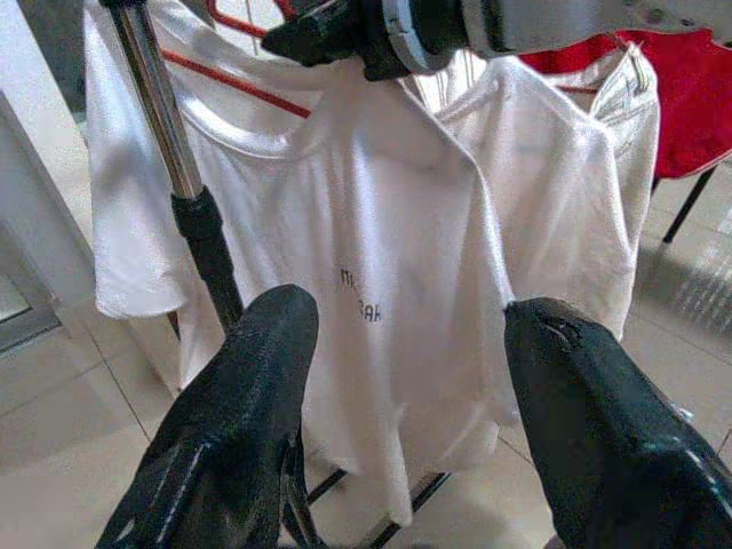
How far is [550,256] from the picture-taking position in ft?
1.403

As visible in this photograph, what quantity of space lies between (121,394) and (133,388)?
0.080 feet

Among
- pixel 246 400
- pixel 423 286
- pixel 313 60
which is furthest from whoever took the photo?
pixel 423 286

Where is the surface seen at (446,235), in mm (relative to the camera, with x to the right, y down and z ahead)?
(59, -28, 347)

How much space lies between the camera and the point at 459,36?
22.7 centimetres

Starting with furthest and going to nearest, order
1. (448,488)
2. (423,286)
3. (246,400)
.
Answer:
(448,488) > (423,286) > (246,400)

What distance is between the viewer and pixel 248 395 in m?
0.065

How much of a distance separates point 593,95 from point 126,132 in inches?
16.70

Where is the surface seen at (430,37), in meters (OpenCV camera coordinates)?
(0.031, -0.118, 0.231)

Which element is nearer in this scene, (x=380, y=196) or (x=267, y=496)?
(x=267, y=496)

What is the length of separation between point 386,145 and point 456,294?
0.131 meters

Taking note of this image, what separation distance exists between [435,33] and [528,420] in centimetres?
20.4

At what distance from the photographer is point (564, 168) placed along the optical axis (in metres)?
0.386

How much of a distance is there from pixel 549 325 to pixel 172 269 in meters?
0.429

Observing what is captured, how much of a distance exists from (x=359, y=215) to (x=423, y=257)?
2.40 inches

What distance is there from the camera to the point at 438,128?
29.9 centimetres

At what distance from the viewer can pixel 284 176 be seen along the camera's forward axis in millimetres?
371

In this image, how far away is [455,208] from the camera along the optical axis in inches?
13.07

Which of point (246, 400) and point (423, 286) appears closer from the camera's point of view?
point (246, 400)

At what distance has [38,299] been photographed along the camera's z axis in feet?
3.414

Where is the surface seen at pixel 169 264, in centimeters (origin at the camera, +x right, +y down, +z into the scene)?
(-19.1, -0.7, 44.7)

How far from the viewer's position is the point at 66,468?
888 mm

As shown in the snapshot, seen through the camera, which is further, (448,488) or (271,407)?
(448,488)
